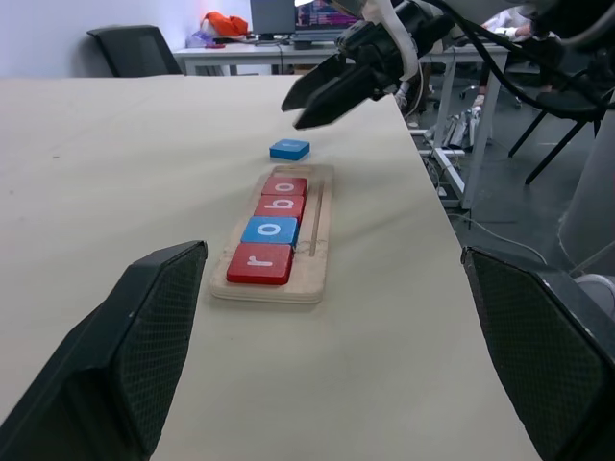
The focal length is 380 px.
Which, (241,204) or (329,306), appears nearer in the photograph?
(329,306)

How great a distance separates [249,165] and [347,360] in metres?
0.235

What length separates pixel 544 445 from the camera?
6.9cm

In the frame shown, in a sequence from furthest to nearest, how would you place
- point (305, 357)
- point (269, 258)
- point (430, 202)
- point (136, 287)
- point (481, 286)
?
point (430, 202), point (269, 258), point (305, 357), point (481, 286), point (136, 287)

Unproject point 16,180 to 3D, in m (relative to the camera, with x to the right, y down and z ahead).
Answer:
(-0.266, -0.048, 0.341)

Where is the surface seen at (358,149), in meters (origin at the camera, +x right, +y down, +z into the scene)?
(0.052, -0.084, 0.379)

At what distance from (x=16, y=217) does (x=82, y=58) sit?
3.078 feet

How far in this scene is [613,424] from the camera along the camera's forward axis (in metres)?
0.057

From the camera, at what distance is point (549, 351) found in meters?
0.067

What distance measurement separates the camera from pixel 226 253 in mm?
223

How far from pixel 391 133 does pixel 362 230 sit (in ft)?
0.683

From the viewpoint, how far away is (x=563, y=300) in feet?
0.218

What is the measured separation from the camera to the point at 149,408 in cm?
6.8

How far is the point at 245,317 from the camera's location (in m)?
0.186

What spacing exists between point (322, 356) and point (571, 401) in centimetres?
11.1

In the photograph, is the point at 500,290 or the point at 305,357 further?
the point at 305,357

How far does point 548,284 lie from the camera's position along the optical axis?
0.070 m

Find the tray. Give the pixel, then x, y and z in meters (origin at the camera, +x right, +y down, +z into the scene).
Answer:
(316, 261), at (0.005, 0.016, 0.212)
